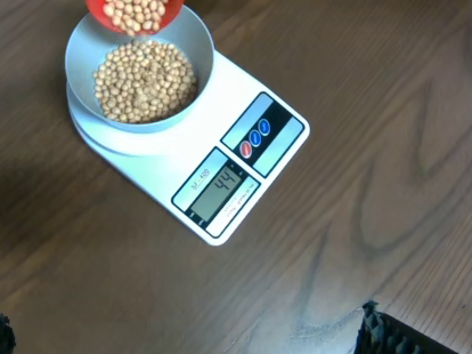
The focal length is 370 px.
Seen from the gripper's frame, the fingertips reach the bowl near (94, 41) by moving 79 mm left, 55 mm up and 277 mm forward.
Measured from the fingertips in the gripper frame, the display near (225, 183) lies 37 mm right, 64 mm down and 244 mm forward.
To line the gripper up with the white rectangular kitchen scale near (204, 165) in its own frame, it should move 18 mm right and 48 mm down.
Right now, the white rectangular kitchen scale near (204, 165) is 256 mm from the gripper tips.
